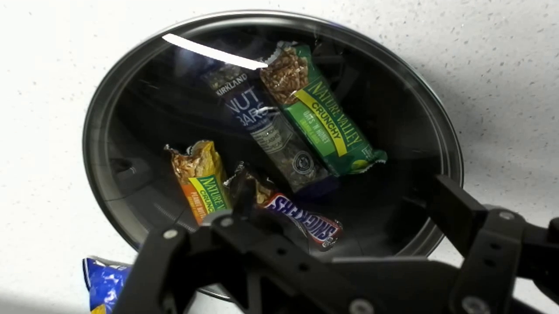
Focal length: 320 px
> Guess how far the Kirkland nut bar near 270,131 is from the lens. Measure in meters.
About 0.259 m
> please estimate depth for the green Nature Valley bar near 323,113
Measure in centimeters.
About 24.7 cm
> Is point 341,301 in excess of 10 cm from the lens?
No
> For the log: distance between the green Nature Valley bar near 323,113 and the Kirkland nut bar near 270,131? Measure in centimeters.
About 4.5 cm
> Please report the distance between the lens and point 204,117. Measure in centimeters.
About 28.1 cm
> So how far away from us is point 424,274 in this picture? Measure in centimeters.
About 8.8 cm
